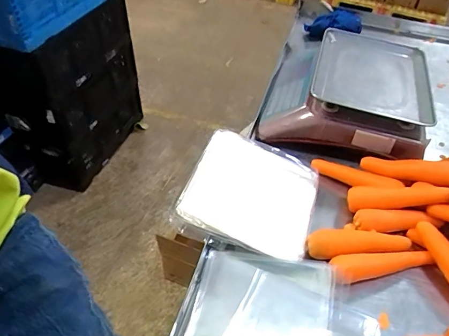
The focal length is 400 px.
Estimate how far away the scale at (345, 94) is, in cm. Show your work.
Opposite edges: (257, 116), (436, 116)
Real span ≈ 39.2 cm
Span in pixels = 436 − 257 = 179 px
Distance = focal length × real span / span in pixels = 400 × 39.2 / 179 = 87.6 cm
